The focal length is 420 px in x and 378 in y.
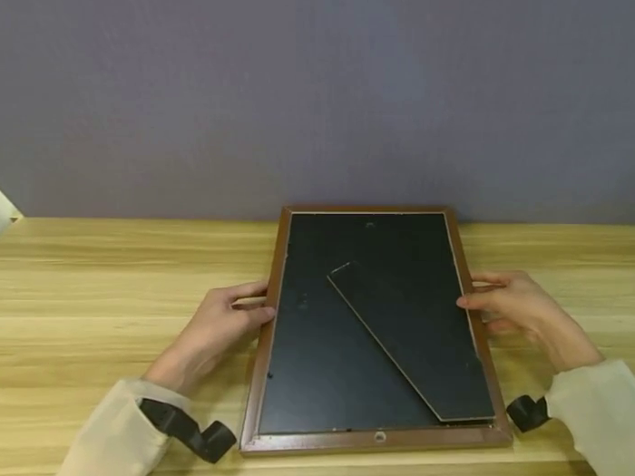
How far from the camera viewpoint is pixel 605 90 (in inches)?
16.36

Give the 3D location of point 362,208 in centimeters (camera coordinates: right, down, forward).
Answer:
(6.4, -4.6, 58.7)

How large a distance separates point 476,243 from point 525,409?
270 millimetres

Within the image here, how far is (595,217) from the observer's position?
59.3 cm

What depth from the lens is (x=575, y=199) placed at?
0.560 meters

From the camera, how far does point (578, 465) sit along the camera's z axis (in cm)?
37.2

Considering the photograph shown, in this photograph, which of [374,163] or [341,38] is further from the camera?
[374,163]

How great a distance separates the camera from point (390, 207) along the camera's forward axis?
0.579 metres

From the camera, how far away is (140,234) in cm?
64.7

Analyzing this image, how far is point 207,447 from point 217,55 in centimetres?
39.7

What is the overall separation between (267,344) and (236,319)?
0.051m

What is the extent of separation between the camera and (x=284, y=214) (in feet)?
1.937

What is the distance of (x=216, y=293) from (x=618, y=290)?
50.2cm

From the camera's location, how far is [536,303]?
38.0 centimetres

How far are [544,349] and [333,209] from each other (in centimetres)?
33.0

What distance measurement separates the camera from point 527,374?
1.452ft

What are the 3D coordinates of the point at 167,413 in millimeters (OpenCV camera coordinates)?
(-114, 151, 362)

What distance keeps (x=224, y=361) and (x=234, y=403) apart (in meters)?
0.052

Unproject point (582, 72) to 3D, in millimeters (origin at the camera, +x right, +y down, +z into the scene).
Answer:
(279, -194, 401)
